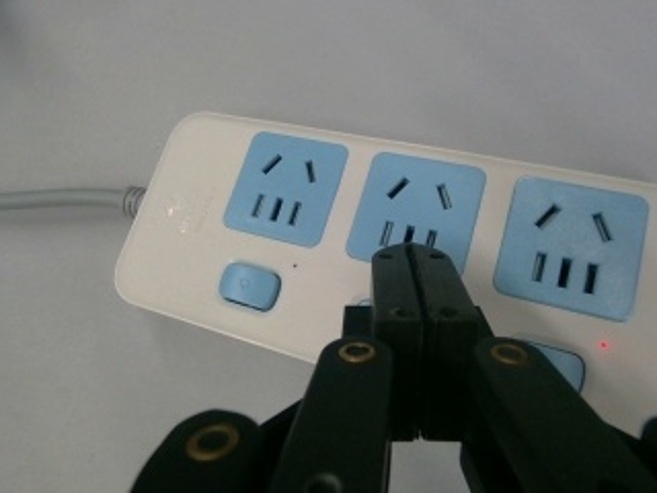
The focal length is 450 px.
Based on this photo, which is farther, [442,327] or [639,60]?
[639,60]

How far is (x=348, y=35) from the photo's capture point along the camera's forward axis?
0.614 ft

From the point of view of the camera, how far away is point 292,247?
0.135 meters

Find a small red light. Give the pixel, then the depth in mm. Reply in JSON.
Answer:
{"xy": [602, 344], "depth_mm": 104}

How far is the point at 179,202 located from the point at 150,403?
0.245 ft

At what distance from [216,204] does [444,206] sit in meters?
0.072

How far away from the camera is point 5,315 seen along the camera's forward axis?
0.649ft

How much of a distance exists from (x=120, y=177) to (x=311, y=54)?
9.9cm

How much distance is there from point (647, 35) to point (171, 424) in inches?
8.60

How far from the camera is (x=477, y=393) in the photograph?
0.064m

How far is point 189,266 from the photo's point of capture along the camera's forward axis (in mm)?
144

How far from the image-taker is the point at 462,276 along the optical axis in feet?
0.386

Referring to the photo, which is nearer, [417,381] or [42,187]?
[417,381]

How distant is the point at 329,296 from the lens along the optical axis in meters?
0.127

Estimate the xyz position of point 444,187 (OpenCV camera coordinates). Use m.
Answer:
(0.033, -0.017, 0.126)

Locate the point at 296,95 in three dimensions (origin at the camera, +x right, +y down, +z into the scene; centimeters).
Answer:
(-1.3, -6.2, 18.6)

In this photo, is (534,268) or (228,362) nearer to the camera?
(534,268)

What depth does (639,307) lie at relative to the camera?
10.3cm
